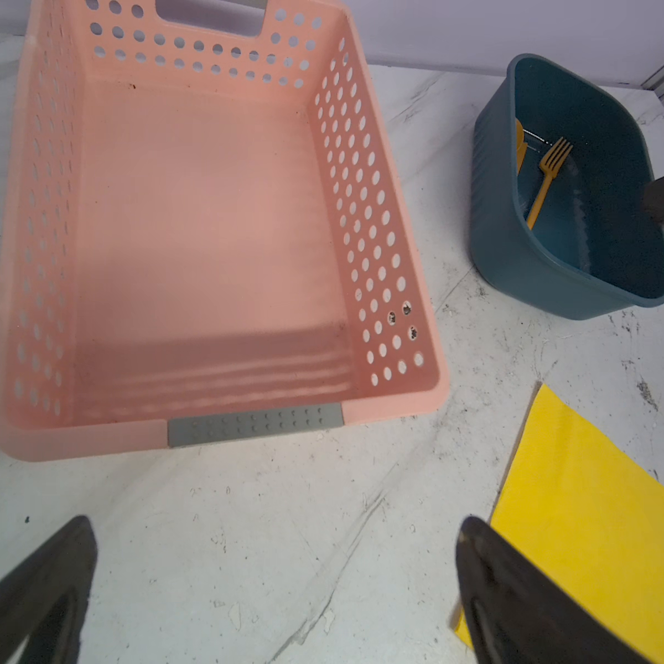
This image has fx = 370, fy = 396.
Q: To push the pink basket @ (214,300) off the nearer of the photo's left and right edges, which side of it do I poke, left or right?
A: right
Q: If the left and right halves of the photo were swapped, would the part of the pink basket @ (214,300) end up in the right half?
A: yes
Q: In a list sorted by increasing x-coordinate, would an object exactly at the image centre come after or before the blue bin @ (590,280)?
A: before
